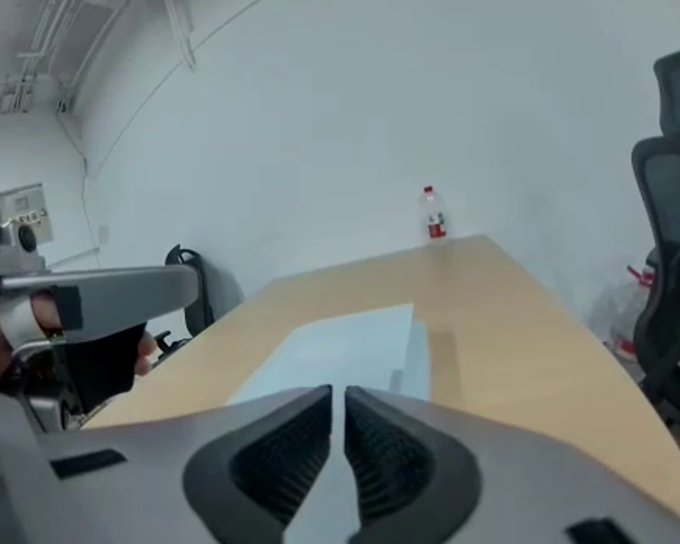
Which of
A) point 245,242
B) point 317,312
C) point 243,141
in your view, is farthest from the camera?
point 245,242

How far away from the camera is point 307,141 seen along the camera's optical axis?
91.5cm

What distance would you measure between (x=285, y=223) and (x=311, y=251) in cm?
17.7

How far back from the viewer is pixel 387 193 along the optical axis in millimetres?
891

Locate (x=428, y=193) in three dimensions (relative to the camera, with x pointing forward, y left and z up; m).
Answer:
(0.814, -0.326, 0.288)

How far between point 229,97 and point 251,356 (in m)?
1.186

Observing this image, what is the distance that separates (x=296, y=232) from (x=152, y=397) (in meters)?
0.831

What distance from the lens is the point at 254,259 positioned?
119.9 centimetres

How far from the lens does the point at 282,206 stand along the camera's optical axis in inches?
41.24

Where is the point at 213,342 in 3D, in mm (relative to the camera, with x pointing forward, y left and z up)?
(673, 393, -221)

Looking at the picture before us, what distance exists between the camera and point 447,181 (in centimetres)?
80.5

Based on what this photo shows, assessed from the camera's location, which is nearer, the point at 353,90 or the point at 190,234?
the point at 353,90

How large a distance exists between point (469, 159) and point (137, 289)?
969 millimetres

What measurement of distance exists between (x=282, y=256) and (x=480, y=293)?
0.898 m

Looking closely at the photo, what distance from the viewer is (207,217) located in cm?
120.8

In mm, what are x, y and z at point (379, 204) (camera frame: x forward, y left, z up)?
(914, -160, 269)

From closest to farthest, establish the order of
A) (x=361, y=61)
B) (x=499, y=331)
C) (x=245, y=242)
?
(x=499, y=331) < (x=361, y=61) < (x=245, y=242)

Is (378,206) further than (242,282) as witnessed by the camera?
No

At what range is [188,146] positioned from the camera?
1.100 metres

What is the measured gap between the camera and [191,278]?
12.6cm

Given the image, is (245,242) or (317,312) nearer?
(317,312)

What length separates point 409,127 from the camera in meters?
0.783

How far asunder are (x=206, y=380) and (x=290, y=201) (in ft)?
2.613
